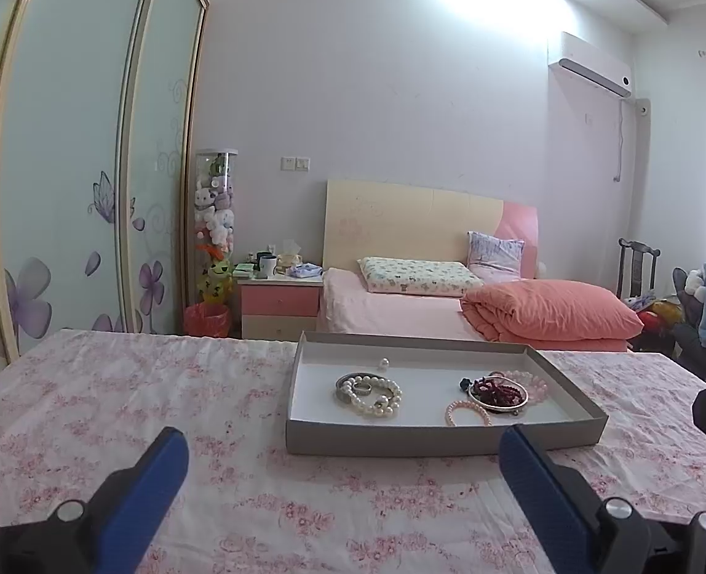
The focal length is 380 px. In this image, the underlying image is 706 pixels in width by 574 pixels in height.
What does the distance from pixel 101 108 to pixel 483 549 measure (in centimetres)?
160.9

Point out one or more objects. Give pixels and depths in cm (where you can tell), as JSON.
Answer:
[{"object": "silver bangle", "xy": [497, 393]}, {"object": "shallow grey tray", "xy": [445, 448], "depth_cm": 30.1}, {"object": "pink nightstand", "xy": [279, 302], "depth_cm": 207.9}, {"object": "small pink bead bracelet", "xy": [467, 414]}, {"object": "bed", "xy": [408, 305], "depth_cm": 179.8}, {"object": "loose pearl", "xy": [383, 363], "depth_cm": 47.3}]

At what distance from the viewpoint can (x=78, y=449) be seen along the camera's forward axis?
0.246m

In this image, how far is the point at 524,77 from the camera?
2293 mm

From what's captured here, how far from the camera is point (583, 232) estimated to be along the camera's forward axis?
263.8 centimetres

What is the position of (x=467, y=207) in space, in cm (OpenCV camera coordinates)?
(75.7, -53.8, 239.7)

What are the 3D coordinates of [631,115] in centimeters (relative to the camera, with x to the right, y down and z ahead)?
(249.3, -162.3, 245.3)

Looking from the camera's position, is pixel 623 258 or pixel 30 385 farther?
pixel 623 258

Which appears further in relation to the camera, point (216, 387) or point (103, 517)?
point (216, 387)

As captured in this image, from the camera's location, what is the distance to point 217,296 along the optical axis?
2.147 m

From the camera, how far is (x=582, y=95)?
2368 millimetres

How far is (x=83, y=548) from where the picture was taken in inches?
1.74

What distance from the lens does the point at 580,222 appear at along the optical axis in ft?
8.576

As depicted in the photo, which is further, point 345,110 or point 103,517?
point 345,110

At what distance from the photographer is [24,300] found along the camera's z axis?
75.4 centimetres

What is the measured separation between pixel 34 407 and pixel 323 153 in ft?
7.258

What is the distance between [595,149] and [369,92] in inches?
74.13

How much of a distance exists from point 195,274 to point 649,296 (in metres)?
3.059
